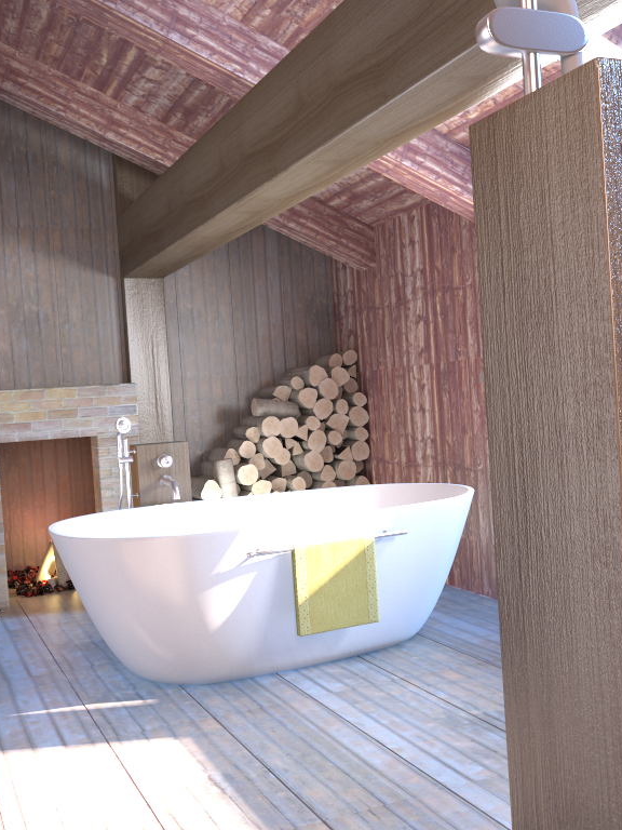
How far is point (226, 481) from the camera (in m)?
6.01
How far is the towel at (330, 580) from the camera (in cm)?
386.0
